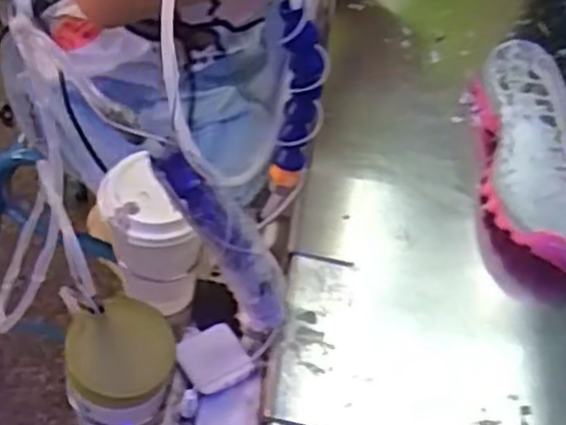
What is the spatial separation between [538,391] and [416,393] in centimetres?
9.2

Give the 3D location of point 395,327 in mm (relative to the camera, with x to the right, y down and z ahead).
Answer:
(80, 82, 552)

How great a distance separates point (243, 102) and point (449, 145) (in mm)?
243

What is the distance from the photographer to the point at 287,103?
0.574 meters

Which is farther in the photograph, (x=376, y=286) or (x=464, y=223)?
(x=464, y=223)

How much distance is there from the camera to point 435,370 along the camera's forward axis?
0.532 meters

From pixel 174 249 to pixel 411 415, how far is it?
23.3 centimetres

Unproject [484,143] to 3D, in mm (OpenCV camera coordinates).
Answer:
(178, -60, 694)

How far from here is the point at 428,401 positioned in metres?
0.509

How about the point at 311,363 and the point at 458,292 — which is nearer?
the point at 311,363

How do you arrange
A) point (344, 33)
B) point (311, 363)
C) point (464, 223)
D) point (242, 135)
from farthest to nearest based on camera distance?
point (344, 33), point (242, 135), point (464, 223), point (311, 363)

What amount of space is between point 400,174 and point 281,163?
0.355ft

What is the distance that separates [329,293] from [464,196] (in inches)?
6.46

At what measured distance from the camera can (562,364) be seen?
1.845ft

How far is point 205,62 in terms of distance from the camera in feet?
2.671

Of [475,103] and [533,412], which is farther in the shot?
[475,103]

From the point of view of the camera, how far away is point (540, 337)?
1.905 ft

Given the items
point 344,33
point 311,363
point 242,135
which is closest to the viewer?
point 311,363

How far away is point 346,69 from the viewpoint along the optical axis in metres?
0.927

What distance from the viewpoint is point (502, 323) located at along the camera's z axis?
1.901 ft

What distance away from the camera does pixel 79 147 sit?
79.6 centimetres

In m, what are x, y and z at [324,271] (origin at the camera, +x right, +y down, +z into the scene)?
(0.030, 0.043, 0.567)

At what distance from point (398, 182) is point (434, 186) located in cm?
3.1
